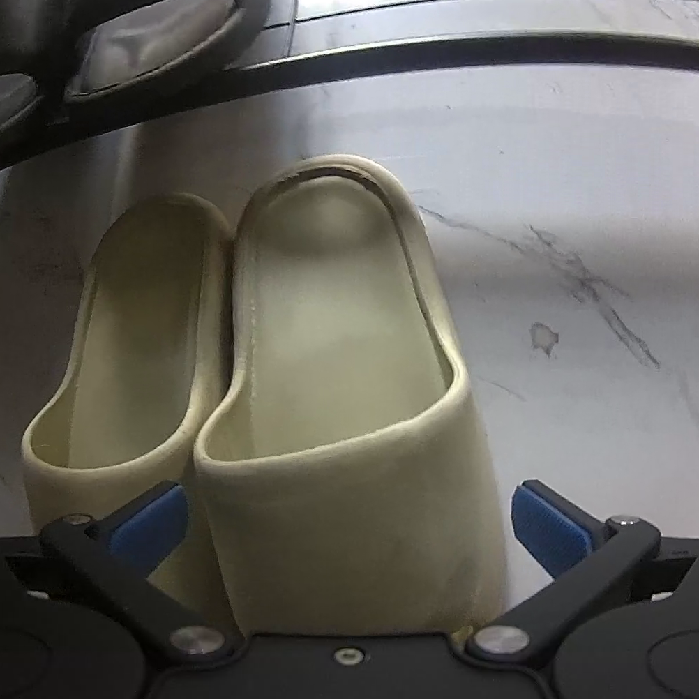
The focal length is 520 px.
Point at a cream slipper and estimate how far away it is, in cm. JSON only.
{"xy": [346, 480], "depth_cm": 14.3}
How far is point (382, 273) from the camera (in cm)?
19.9
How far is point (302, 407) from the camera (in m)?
0.192
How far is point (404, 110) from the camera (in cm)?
22.4
